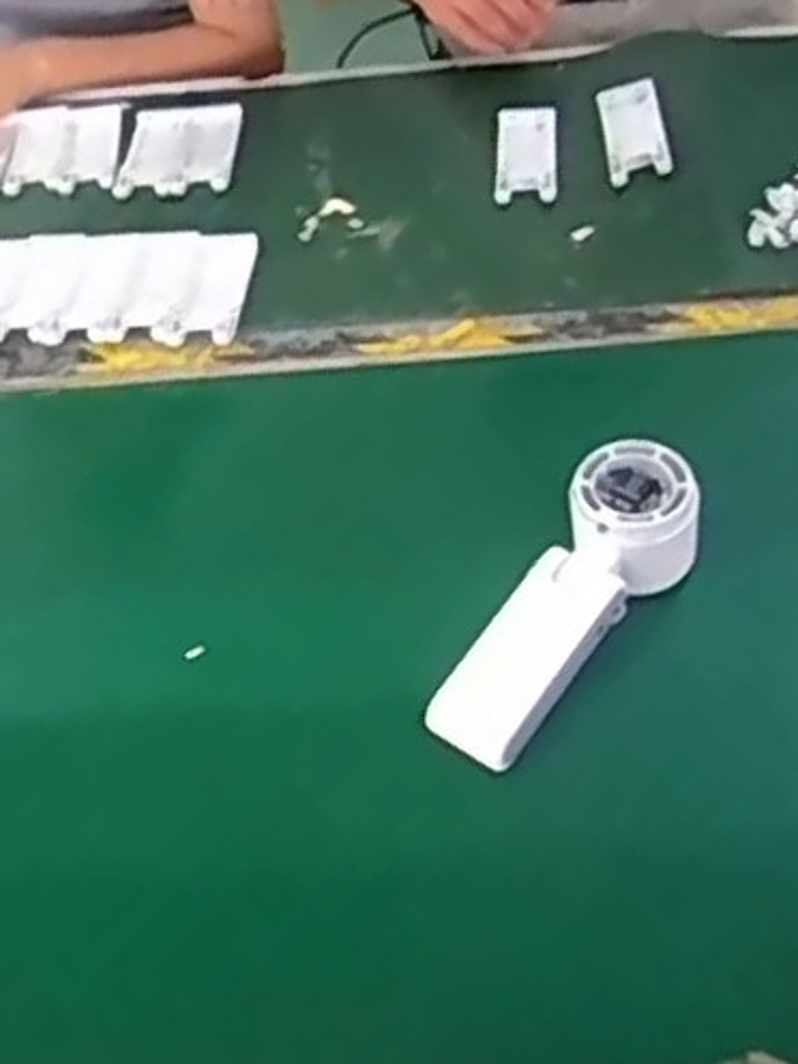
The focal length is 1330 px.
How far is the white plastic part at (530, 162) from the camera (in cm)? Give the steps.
Edge pixels: (541, 106), (541, 204)
Physical size: about 6.8 cm
Size in pixels = 204 - 106 = 98 px
Distance = focal length * physical size / size in pixels = 1330 * 6.8 / 98 = 92.3 cm
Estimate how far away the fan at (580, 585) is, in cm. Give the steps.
Edge pixels: (677, 451), (480, 764)
Physical size: about 17.0 cm
Size in pixels = sqrt((677 - 480)^2 + (764 - 451)^2) = 370 px
Distance = focal length * physical size / size in pixels = 1330 * 17.0 / 370 = 61.1 cm
